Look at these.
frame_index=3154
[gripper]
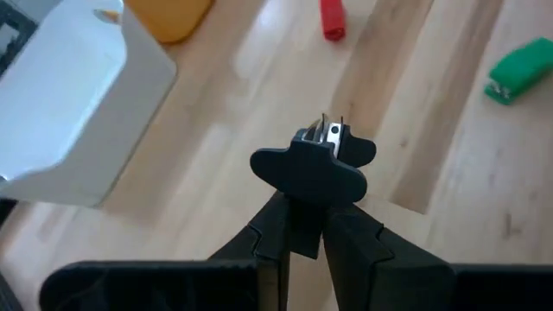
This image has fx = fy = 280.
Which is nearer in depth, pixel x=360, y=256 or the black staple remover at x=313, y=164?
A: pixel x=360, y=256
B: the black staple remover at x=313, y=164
A
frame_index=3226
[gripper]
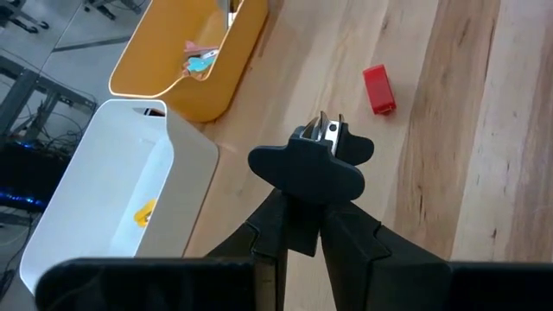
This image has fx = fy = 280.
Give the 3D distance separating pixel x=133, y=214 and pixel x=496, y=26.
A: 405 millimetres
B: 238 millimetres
A
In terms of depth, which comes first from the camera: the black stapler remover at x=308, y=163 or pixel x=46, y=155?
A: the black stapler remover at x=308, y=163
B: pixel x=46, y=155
A
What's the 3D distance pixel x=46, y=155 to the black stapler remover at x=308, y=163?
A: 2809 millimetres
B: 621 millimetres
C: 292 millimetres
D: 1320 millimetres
A
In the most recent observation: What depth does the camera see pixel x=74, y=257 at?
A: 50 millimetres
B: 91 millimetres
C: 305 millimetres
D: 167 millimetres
C
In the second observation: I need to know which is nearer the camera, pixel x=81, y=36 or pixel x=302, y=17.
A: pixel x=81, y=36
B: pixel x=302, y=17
B
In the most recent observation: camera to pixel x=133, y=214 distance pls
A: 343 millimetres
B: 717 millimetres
A
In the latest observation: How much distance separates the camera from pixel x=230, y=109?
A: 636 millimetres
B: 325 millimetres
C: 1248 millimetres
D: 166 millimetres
B
